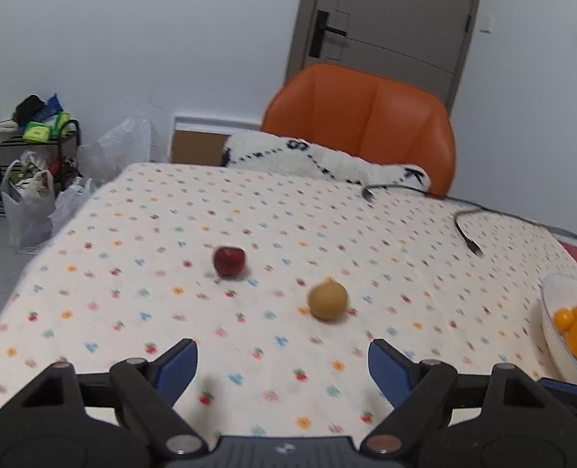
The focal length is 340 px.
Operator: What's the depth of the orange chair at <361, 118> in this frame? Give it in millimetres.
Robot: 815 mm
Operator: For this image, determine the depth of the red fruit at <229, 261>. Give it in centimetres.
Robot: 24.0 cm
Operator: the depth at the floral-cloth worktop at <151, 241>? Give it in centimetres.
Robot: 26.9 cm
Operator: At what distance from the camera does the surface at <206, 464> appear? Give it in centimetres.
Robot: 4.9 cm
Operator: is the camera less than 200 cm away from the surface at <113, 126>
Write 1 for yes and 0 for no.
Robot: 1
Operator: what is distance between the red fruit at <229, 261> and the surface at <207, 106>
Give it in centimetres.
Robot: 144.5 cm
